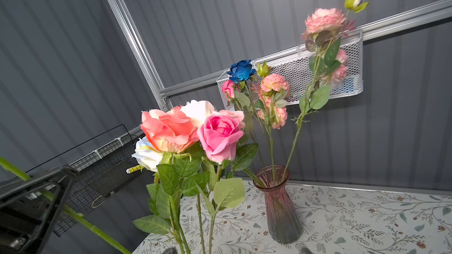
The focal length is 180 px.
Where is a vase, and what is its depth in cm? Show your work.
Pixel: (284, 222)
Opposite edges: (268, 166), (287, 243)
Span in pixels = √((287 − 268)² + (243 − 166)²) = 79 px
Physical span ≈ 22.4 cm
Distance from the camera = focal length × physical span ÷ span in pixels = 180 × 22.4 ÷ 79 = 51.0 cm
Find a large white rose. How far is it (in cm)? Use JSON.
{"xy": [196, 110], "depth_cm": 26.6}
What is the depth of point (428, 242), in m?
0.443
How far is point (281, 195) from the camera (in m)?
0.492
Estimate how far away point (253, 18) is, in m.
0.556
